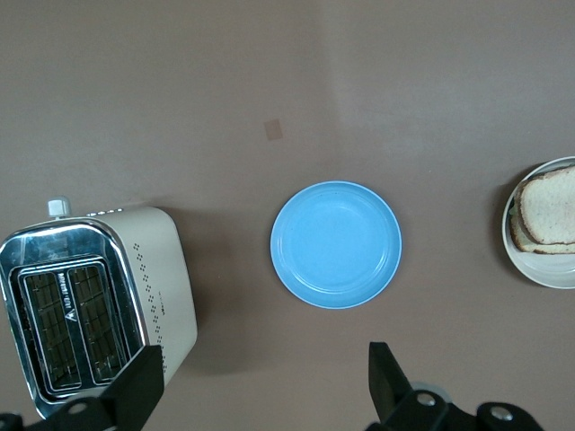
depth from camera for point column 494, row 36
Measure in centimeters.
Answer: about 50.9 centimeters
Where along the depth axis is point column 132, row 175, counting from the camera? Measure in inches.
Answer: about 21.9 inches
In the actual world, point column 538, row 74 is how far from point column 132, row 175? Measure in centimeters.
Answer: about 64.0 centimeters
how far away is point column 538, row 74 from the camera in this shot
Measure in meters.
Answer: about 0.512 meters
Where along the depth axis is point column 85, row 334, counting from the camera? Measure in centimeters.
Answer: about 39.8 centimeters
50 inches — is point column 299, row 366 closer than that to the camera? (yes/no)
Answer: yes
